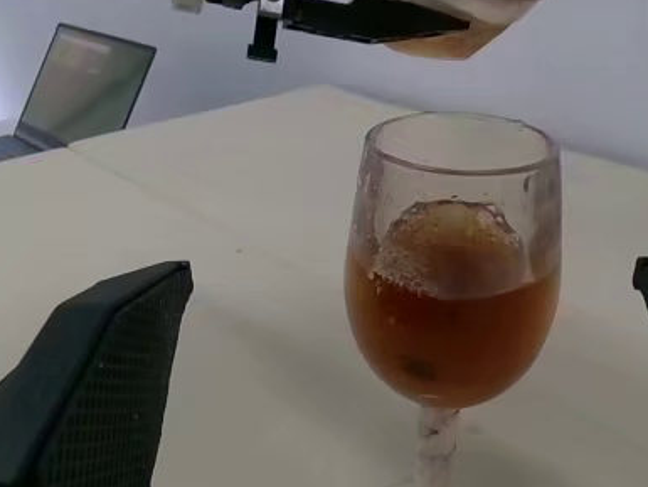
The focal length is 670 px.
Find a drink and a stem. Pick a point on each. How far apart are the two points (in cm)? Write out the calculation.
Drink: pixel (451, 310), depth ≈ 18.5 cm
Stem: pixel (436, 428), depth ≈ 23.7 cm
Offset in the image plane ≈ 4.9 cm
Depth offset = 23.7 - 18.5 = 5.2 cm
Distance = sqrt(offset in the image plane^2 + depth offset^2) = sqrt(4.9^2 + 5.2^2) = 7.1 cm
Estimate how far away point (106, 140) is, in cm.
75.8
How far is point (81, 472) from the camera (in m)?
0.065
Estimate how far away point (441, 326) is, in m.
0.187
